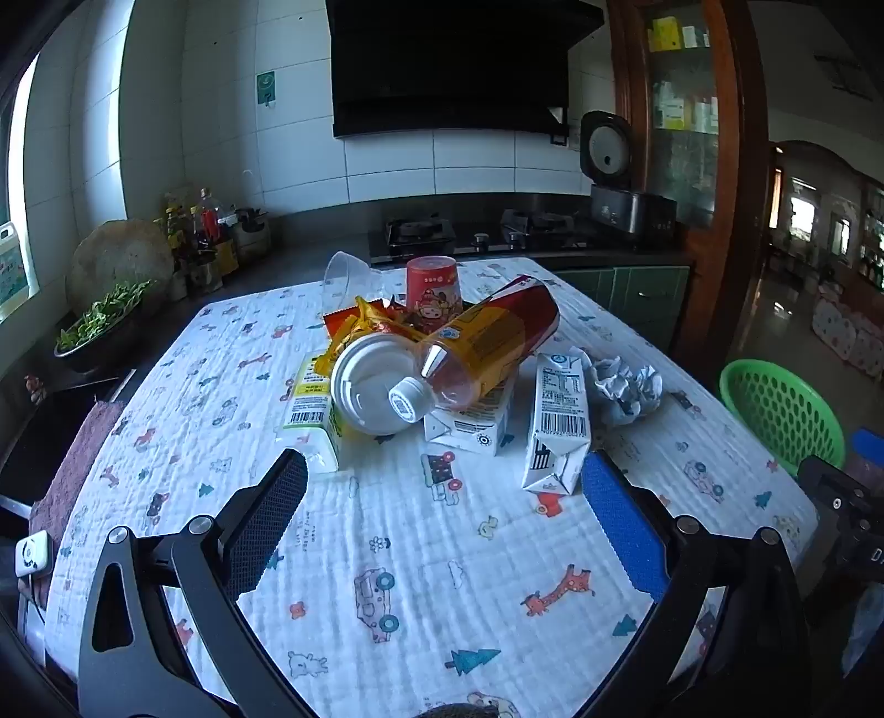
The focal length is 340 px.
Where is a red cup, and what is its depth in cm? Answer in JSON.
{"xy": [434, 300], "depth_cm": 36.9}
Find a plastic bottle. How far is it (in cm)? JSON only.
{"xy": [474, 352], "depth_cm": 24.7}
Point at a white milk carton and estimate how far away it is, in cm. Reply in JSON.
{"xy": [559, 437], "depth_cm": 21.3}
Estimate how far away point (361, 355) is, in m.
0.273
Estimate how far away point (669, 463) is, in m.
0.251
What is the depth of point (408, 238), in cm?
97.6
